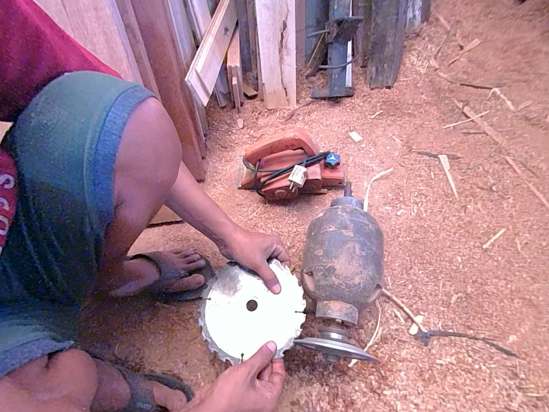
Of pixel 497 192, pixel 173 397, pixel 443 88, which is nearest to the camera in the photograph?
pixel 173 397

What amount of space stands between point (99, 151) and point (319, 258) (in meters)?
0.319

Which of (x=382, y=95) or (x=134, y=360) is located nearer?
(x=134, y=360)

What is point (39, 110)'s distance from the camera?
0.720 feet

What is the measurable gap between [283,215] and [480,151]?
644mm

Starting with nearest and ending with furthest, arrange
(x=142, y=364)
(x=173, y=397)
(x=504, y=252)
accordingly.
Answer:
(x=173, y=397), (x=142, y=364), (x=504, y=252)

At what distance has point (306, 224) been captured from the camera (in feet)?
2.137

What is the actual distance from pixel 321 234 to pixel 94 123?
1.113ft

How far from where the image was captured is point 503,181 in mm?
724

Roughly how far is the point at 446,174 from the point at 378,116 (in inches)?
11.60

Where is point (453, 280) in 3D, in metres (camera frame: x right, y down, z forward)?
(0.394, 0.165, 0.564)

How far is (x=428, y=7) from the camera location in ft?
3.818

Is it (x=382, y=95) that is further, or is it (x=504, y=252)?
(x=382, y=95)

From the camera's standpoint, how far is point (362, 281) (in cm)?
38.6

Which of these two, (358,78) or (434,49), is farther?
(434,49)

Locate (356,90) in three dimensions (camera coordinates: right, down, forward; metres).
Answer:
(0.295, -0.415, 0.947)

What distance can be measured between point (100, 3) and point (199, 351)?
0.663 meters

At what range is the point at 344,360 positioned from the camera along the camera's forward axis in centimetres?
49.2

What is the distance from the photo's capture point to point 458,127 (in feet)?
2.797

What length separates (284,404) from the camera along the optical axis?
45.6 centimetres

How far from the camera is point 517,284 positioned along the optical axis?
0.562 m

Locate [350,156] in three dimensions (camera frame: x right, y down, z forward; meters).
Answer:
(0.227, -0.146, 0.781)

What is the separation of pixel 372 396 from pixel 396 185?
1.656 ft
